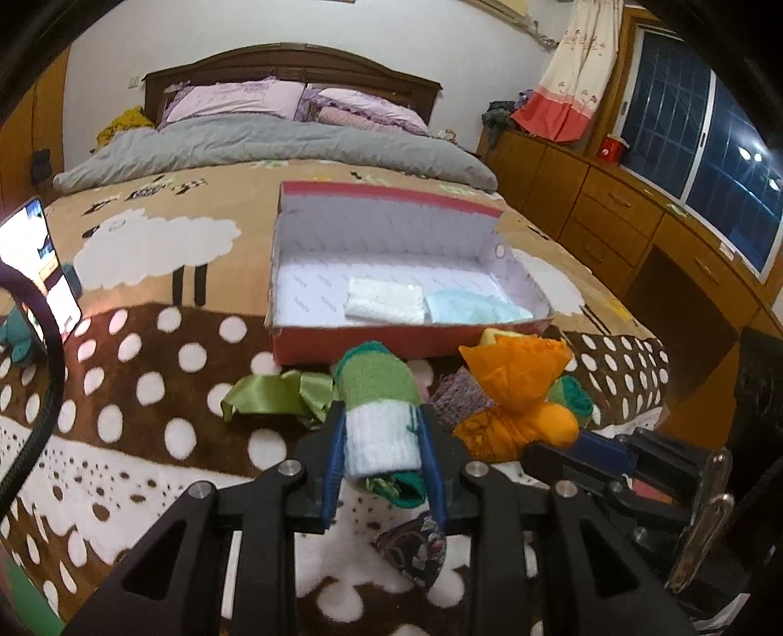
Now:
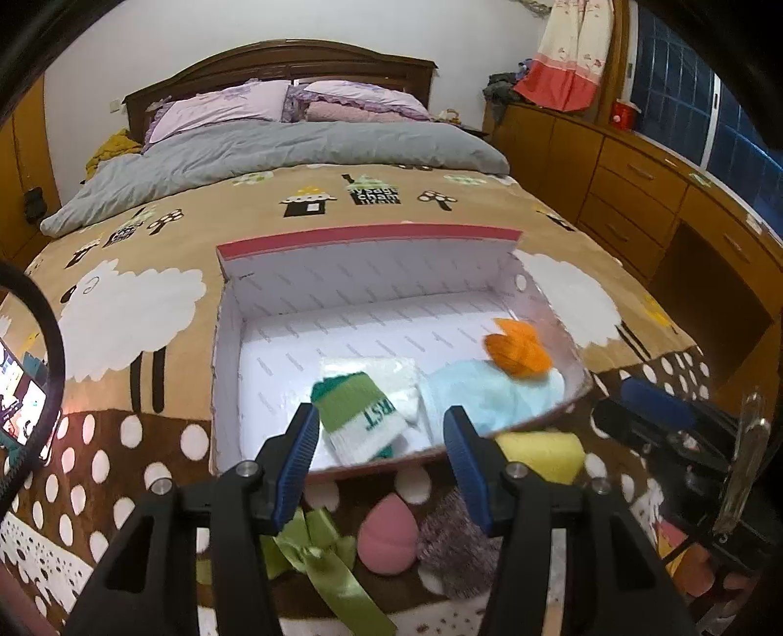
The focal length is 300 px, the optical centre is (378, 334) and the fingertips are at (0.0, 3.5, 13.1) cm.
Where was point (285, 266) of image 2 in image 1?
[326, 209]
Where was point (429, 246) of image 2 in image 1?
[434, 213]
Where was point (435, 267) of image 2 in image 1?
[436, 231]
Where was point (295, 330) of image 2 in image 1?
[325, 261]
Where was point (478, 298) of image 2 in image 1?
[465, 263]
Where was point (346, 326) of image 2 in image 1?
[365, 263]
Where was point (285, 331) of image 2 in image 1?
[316, 261]
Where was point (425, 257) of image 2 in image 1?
[429, 222]
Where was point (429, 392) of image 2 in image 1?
[432, 302]
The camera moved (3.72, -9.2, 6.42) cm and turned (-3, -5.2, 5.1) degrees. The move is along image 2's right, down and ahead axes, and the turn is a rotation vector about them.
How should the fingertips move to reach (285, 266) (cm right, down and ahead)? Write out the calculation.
Same point in image 1: (326, 209)
Lens distortion: too large to triangulate
Depth ≈ 23.6 cm
Right of the camera ≈ -7.8 cm
Down from the camera ≈ -5.7 cm
From the fingertips = (right, down, depth) - fingertips = (-7.8, -5.7, 23.6) - (0.0, 3.5, 13.1) = (-7.8, -9.2, 10.5) cm
Would closing now pinch that exact spot? no
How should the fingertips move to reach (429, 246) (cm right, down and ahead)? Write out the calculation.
Same point in image 1: (434, 213)
Lens distortion: too large to triangulate
Depth ≈ 25.3 cm
Right of the camera ≈ 4.5 cm
Down from the camera ≈ -7.8 cm
From the fingertips = (right, down, depth) - fingertips = (4.5, -7.8, 25.3) - (0.0, 3.5, 13.1) = (4.5, -11.3, 12.2) cm
Would closing now pinch that exact spot? no
